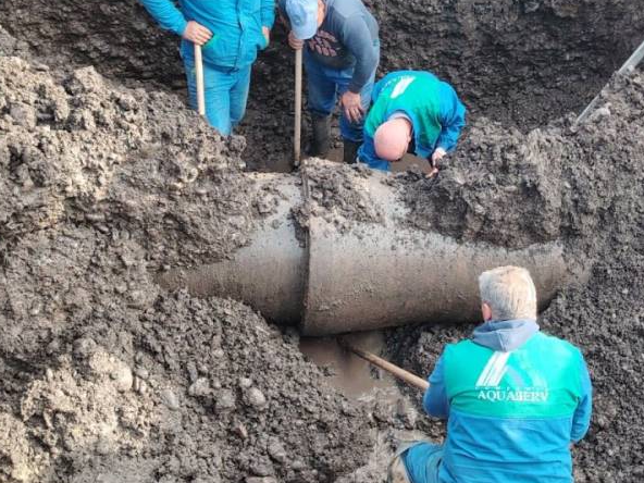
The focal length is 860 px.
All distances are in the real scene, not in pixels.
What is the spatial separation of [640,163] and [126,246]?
8.14 ft

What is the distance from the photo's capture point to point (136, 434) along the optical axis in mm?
3607

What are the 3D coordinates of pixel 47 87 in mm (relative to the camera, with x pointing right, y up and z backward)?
(-1144, 646, -3760)

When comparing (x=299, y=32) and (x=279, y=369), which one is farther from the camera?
(x=299, y=32)

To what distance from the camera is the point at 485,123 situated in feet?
14.0

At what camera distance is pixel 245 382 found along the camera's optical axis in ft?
12.7

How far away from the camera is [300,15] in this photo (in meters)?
4.72

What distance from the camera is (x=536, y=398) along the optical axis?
3.10 m

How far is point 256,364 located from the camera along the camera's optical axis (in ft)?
12.9

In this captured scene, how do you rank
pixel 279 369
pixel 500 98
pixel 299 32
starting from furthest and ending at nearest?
pixel 500 98, pixel 299 32, pixel 279 369

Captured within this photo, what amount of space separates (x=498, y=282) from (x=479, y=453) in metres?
0.64

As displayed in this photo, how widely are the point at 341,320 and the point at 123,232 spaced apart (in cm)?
109

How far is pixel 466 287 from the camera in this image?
414 centimetres

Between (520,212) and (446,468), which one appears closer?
(446,468)

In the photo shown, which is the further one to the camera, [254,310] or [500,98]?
[500,98]

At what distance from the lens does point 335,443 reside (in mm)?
3850

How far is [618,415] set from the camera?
13.2 feet

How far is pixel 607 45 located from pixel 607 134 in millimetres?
2107

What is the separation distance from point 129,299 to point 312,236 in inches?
33.2

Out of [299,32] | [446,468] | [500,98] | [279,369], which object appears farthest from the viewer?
[500,98]

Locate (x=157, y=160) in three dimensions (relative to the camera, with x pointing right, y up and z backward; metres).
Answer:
(-0.71, 0.35, -3.82)

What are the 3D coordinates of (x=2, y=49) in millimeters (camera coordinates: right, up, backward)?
(-1443, 873, -4098)

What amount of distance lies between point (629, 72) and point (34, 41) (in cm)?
359
